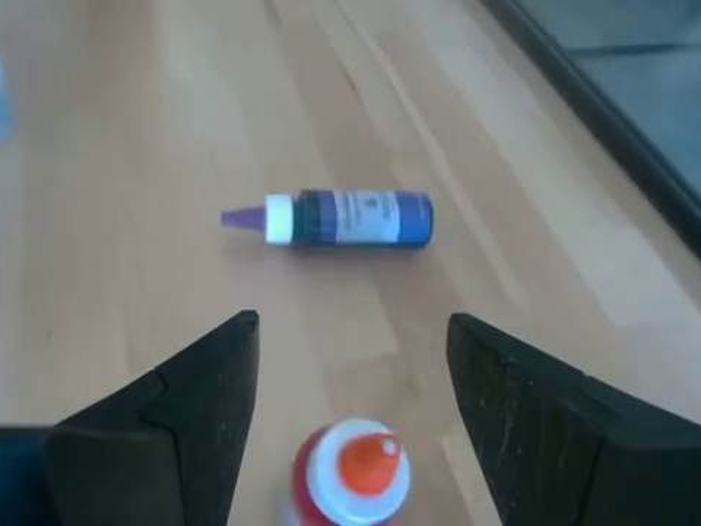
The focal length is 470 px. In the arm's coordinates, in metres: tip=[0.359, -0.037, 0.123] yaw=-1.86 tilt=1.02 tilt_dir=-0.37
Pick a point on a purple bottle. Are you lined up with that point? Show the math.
Purple bottle: pixel (332, 218)
Spot straight below the gripper: (293, 478)
Offset right in the picture ≈ 0.015 m
Offset up in the picture ≈ 0.125 m
Picture right, in the arm's axes = (cos(yaw), sin(yaw)) = (cos(-1.86), sin(-1.86)) = (-0.285, -0.958)
Picture up, in the arm's axes = (-sin(yaw), cos(yaw)) = (0.958, -0.285)
Move = offset right × picture right + offset up × picture up = 0.015 × (-0.285, -0.958) + 0.125 × (0.958, -0.285) = (0.115, -0.050) m
Goal = tip + move = (0.359, -0.037) + (0.115, -0.050) = (0.474, -0.087) m
Length of the move = √(0.115² + (-0.050)²) = 0.125 m
Lined up (within 0.02 m)? 0.125 ≥ 0.02, so no
